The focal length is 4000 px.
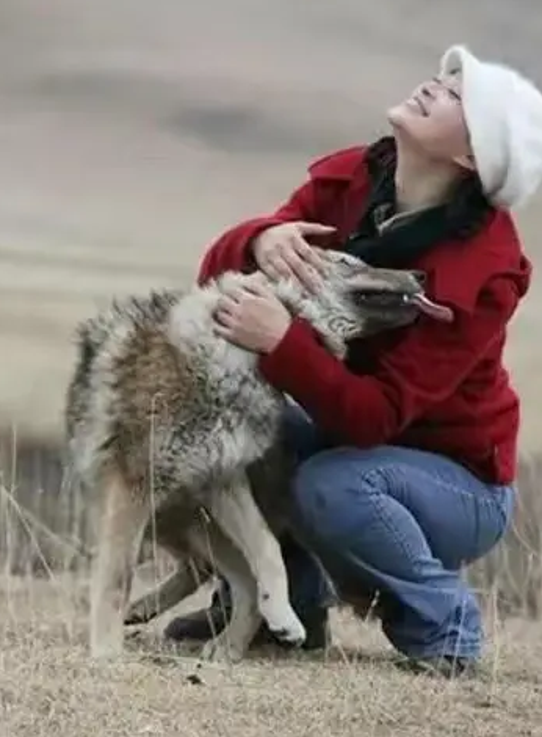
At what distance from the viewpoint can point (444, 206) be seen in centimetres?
872

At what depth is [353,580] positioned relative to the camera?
9.02 m

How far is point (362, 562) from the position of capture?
8823 millimetres

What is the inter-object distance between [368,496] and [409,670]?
16.9 inches

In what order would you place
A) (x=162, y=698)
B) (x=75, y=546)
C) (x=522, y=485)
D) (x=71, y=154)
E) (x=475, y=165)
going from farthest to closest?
(x=71, y=154), (x=522, y=485), (x=75, y=546), (x=475, y=165), (x=162, y=698)

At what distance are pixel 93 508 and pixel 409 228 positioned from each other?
0.98 meters

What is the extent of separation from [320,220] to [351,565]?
920 mm

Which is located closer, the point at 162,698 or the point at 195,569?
the point at 162,698

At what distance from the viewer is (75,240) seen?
3046 cm

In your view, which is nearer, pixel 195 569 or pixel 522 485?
pixel 195 569

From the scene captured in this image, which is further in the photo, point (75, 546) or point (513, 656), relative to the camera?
point (75, 546)

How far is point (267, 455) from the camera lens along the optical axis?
8900mm

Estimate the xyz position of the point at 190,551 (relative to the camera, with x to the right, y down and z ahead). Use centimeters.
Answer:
(-19, 42, 927)

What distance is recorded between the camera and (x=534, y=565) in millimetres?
13239

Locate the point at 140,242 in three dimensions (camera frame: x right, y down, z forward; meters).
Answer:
(-1.00, -0.97, 30.70)

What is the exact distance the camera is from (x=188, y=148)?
119 ft

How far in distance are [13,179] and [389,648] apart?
2382cm

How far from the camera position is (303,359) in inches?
328

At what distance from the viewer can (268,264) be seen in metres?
8.78

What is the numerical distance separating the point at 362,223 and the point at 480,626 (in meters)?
0.98

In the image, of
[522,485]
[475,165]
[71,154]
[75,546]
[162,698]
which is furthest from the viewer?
[71,154]

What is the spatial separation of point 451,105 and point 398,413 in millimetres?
729

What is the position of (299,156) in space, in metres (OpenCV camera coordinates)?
(0.26, -1.93, 36.30)
